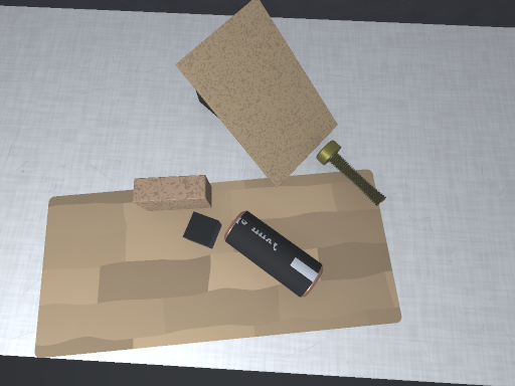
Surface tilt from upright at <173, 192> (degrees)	90
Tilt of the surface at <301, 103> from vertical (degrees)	55
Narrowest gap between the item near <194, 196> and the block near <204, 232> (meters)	0.012
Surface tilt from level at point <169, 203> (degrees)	88
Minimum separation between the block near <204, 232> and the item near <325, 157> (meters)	0.175
